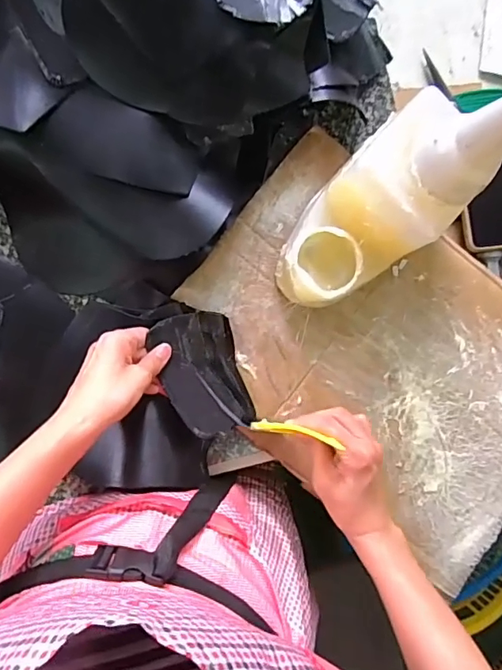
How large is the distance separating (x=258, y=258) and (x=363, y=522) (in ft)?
0.93

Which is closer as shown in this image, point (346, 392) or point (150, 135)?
point (150, 135)

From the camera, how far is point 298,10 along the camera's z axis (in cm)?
42.3

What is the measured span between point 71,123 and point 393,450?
45.8cm

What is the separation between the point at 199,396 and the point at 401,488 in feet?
0.80

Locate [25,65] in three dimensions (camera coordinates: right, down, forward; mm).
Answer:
(-200, -239, 438)

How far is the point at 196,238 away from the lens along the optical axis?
1.465 ft

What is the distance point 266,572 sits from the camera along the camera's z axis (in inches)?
16.38

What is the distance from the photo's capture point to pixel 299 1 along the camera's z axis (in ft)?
1.41

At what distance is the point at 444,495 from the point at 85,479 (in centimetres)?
38.5

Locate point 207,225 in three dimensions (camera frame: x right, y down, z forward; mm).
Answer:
(-39, -100, 448)

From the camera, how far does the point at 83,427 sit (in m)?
0.39

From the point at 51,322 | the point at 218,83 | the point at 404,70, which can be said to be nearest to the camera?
the point at 218,83

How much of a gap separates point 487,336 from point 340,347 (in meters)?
0.18

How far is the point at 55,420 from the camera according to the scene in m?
0.39

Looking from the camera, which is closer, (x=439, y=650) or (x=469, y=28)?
(x=439, y=650)

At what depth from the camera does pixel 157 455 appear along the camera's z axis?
1.613 feet

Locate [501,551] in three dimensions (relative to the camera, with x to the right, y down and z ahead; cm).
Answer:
(59.5, 51.4, 117.1)

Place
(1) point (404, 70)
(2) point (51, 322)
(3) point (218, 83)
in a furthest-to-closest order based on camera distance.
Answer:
1. (1) point (404, 70)
2. (2) point (51, 322)
3. (3) point (218, 83)

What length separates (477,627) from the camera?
114.2cm

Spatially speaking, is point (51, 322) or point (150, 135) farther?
point (51, 322)

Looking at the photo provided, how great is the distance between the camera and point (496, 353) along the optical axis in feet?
1.85

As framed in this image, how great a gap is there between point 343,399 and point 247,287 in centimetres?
16.1
